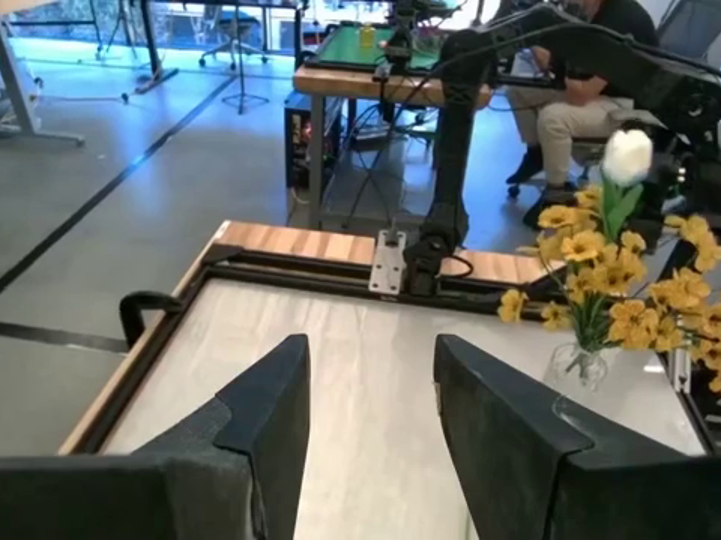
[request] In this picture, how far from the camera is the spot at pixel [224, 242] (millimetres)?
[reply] 910 mm.
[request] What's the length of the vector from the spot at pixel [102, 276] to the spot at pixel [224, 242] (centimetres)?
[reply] 156 cm.
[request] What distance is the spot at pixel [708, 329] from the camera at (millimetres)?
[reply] 451 mm.
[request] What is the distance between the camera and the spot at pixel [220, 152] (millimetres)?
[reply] 3341 mm.
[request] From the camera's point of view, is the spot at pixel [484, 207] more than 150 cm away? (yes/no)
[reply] Yes.
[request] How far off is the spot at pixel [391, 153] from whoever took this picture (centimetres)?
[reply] 328 cm.
